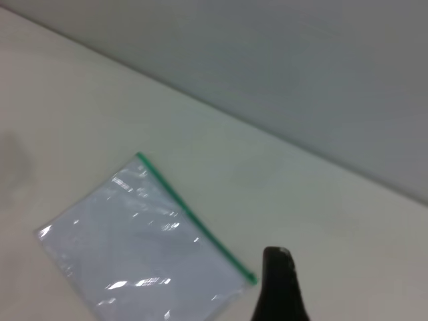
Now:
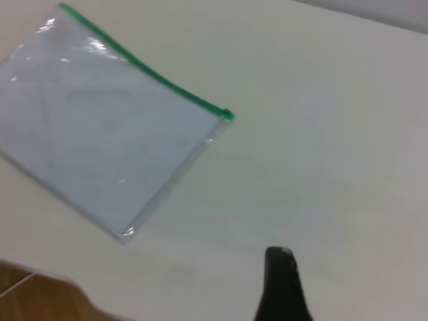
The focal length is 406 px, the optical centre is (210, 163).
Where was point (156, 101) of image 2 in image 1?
[197, 254]
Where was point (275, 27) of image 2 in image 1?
[315, 193]
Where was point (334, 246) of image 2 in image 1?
out of view
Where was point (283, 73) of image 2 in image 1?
[312, 244]
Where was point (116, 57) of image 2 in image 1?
[175, 205]
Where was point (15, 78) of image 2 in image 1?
[95, 213]
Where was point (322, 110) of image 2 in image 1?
[338, 289]
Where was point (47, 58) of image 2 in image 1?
[123, 197]
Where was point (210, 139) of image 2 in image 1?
[234, 299]
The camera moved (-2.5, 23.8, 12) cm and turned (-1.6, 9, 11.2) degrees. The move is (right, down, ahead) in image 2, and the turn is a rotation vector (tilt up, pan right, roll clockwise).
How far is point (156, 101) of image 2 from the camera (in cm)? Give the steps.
In image 1: (197, 254)
Lens distortion: small
Corrected for the turn = (197, 254) rotated by (1.6, -9, -11.2) degrees = (150, 250)
Disparity in y = 250 − 101 = 149 px
Pixels from centre = 250 − 163 = 87 px
Depth = (focal length × move down − pixels from centre × move ahead) ÷ disparity = (406 × 23.8 − 87 × 12) ÷ 149 = (9662.8 − 1044) ÷ 149 = 8618.8 ÷ 149 = 57.8 cm
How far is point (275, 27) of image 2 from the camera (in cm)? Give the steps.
In image 1: (315, 193)
Lens distortion: small
Corrected for the turn = (315, 193) rotated by (1.6, -9, -11.2) degrees = (252, 167)
Disparity in y = 167 − 27 = 140 px
Pixels from centre = 167 − 163 = 4 px
Depth = (focal length × move down − pixels from centre × move ahead) ÷ disparity = (406 × 23.8 − 4 × 12) ÷ 140 = (9662.8 − 48) ÷ 140 = 9614.8 ÷ 140 = 68.7 cm
